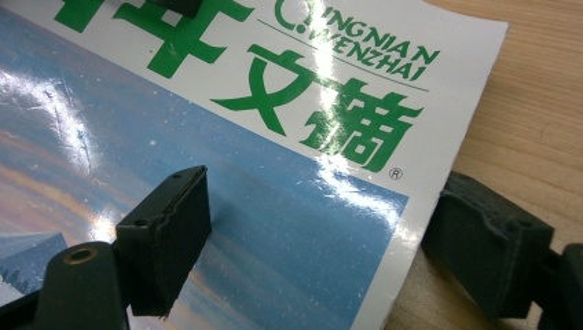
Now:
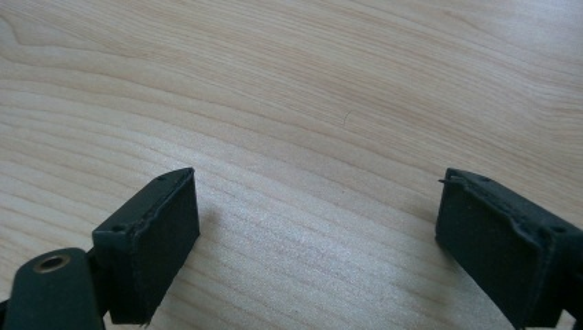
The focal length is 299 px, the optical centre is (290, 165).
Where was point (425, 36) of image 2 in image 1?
out of view
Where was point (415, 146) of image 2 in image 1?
out of view
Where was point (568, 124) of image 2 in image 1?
out of view
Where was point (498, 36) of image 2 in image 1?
out of view
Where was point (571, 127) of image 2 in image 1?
out of view
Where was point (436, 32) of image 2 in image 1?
out of view
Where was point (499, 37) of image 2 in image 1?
out of view
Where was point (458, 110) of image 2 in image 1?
out of view
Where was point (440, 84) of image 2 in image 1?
out of view
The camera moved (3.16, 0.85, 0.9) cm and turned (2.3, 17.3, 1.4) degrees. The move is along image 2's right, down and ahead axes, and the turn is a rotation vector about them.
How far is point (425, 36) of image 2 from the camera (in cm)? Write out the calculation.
Match in image 1: out of view, so can't triangulate
Depth ≈ 14.8 cm
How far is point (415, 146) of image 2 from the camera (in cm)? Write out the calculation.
Match in image 1: out of view, so can't triangulate
Depth ≈ 11.9 cm
